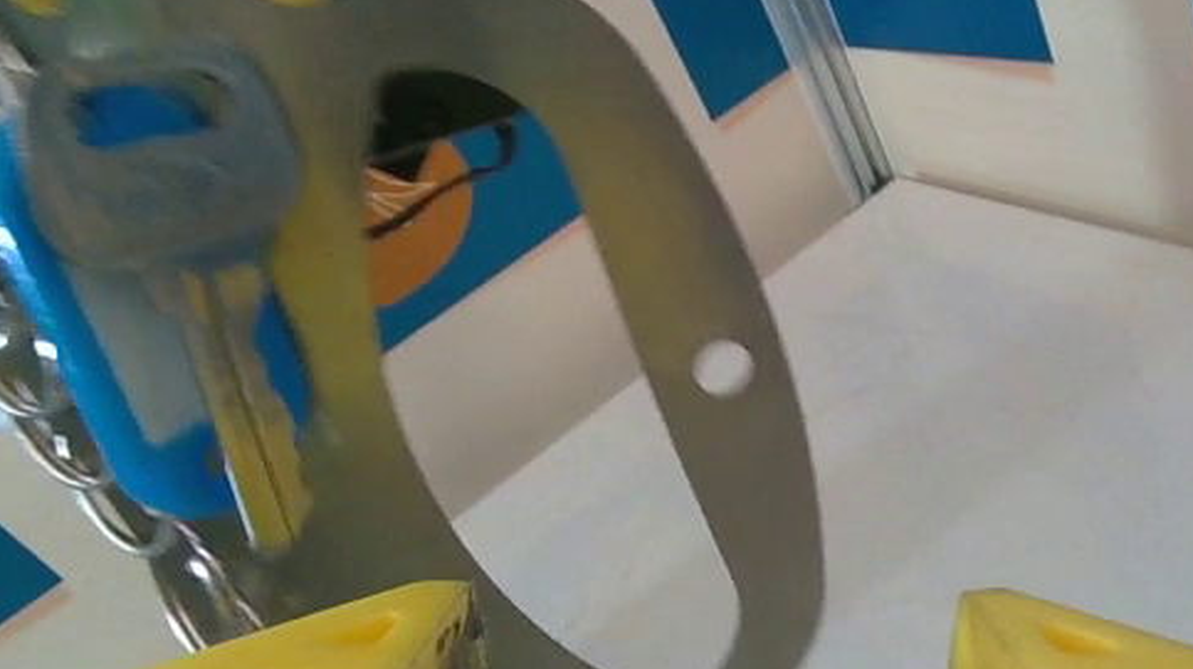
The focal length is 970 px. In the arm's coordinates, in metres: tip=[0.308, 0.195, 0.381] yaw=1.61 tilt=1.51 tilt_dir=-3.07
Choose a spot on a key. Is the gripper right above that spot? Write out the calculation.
Key: at (65, 307)
Spot straight below the gripper: below the image
Error right in the image ~ -0.047 m
Error up in the image ~ 0.015 m
Image right, in the arm's axes = (cos(yaw), sin(yaw)) = (cos(1.61), sin(1.61)) = (-0.039, 0.999)
Image up, in the arm's axes = (-sin(yaw), cos(yaw)) = (-0.999, -0.039)
Move = error right * image right + error up * image up = -0.047 * (-0.039, 0.999) + 0.015 * (-0.999, -0.039) = (-0.013, -0.048) m
New position = tip + move = (0.308, 0.195) + (-0.013, -0.048) = (0.295, 0.147) m
Distance to move = sqrt((-0.013)**2 + (-0.048)**2) = 0.050 m
Lined up (within 0.02 m)? 0.050 >= 0.02, so no
